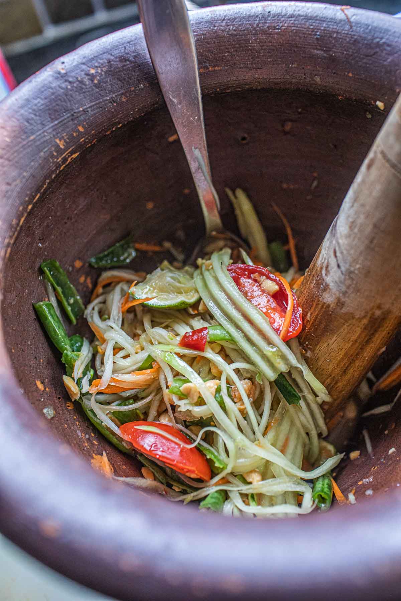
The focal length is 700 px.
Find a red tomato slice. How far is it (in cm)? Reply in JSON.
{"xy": [166, 447], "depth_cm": 32.2}
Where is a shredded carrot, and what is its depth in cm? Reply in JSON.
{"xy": [288, 236], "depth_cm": 41.4}
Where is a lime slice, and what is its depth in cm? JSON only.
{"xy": [168, 288], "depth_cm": 36.9}
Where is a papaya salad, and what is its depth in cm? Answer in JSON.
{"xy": [202, 374], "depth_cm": 34.0}
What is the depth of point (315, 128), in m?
0.366
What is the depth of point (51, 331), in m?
0.335
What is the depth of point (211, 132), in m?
0.375
